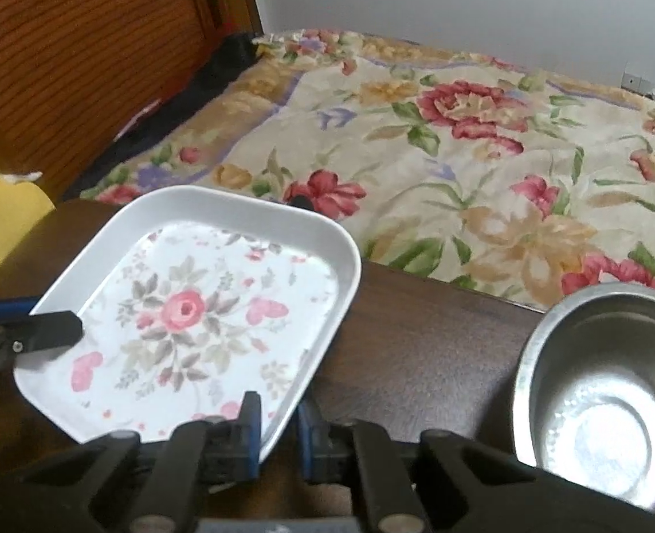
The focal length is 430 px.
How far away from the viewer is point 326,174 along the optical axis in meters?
0.73

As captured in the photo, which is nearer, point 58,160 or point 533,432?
point 533,432

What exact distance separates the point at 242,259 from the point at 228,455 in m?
0.11

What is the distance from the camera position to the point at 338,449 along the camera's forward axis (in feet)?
0.31

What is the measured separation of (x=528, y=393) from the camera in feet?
0.45

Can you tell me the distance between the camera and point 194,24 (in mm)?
965

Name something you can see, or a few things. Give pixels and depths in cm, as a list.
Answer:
- steel bowl (622, 403): 16.1 cm

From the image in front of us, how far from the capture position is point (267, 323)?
6.54 inches

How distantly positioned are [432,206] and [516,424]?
21.44 inches

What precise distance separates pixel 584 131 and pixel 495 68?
1.038 ft

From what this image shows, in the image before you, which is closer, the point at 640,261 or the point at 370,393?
the point at 370,393

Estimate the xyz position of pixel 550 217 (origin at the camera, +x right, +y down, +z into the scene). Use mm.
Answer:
(367, -86, 623)

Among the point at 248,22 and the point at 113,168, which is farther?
the point at 248,22

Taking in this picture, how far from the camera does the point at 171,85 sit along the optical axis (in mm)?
952

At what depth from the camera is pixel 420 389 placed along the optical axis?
0.19 m

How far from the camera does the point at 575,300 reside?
0.16 metres

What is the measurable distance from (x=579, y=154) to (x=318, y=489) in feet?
2.68

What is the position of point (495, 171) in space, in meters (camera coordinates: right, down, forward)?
(0.298, -0.170, 0.692)
